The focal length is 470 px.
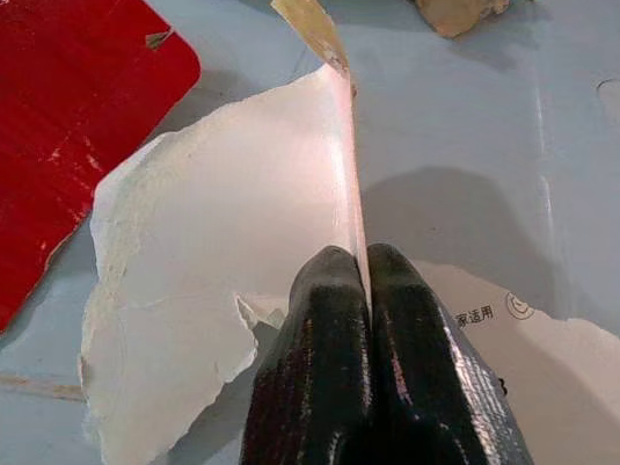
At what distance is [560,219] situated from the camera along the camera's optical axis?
0.550 feet

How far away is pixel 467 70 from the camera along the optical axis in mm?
218

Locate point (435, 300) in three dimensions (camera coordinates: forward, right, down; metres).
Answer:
(0.074, 0.020, 0.011)

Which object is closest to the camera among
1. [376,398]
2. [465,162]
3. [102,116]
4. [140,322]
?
[376,398]

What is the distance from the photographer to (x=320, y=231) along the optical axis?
0.117m

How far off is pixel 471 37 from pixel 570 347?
0.171m

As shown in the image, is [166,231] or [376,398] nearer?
[376,398]

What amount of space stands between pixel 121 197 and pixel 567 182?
16.3cm

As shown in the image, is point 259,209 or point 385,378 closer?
point 385,378

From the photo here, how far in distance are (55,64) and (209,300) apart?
84 millimetres

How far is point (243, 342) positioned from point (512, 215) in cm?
10.6

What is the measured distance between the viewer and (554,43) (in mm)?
255

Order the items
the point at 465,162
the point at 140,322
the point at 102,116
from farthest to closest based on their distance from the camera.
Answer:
1. the point at 465,162
2. the point at 102,116
3. the point at 140,322

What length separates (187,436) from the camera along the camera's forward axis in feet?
0.331

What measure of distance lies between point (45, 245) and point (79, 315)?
2.4 cm

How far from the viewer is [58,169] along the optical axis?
13.4 cm

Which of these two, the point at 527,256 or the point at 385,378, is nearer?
the point at 385,378

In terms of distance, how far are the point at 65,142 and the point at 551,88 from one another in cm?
21.3

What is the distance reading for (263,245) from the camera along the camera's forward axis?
0.120m

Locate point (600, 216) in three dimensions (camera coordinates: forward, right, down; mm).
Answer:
(175, 109, -6)

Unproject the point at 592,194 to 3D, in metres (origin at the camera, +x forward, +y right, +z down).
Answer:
(0.184, 0.111, -0.015)

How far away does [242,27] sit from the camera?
19.8 centimetres

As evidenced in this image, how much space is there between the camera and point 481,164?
17.9 centimetres
